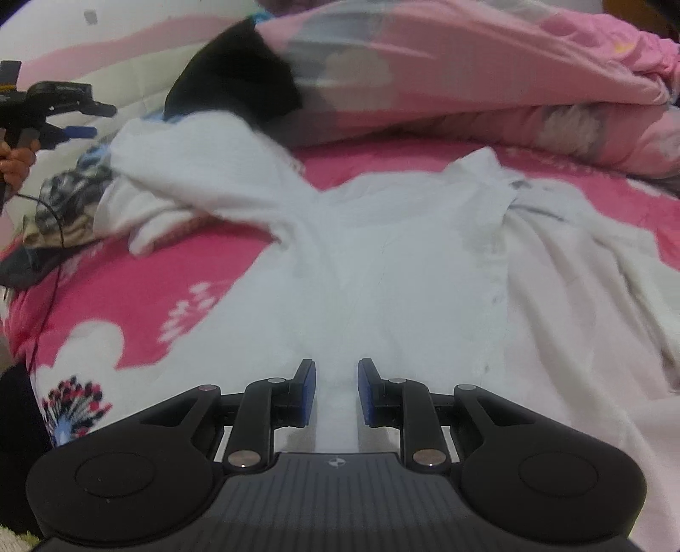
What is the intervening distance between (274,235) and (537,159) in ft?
1.544

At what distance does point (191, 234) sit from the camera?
0.370 meters

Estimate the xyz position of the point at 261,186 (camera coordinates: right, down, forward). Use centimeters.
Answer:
(-9.3, -13.1, 36.7)

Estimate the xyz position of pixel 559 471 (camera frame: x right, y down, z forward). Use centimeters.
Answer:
(4.2, 3.4, 4.2)

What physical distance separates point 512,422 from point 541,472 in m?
0.022

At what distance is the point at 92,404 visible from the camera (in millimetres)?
189

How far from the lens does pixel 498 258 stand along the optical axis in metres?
0.253

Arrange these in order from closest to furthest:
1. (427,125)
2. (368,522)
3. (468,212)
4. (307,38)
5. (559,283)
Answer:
(368,522) → (559,283) → (468,212) → (307,38) → (427,125)

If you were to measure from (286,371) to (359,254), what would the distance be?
0.133 metres

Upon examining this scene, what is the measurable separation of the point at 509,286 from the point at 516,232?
0.083 m

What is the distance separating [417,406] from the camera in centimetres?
8.1

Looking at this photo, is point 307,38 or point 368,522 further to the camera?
point 307,38

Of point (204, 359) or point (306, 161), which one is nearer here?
point (204, 359)

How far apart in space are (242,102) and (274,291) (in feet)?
1.317

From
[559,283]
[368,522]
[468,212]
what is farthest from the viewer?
[468,212]

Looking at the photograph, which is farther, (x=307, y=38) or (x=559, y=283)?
(x=307, y=38)

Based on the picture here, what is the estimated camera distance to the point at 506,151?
1.544 ft

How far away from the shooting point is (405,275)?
0.256 m

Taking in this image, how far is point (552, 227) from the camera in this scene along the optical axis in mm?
288

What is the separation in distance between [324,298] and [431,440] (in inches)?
7.48

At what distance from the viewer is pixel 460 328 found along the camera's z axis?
0.208 metres

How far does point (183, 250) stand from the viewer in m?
0.342

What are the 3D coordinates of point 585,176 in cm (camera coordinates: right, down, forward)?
(42.5, -20.0, 39.0)
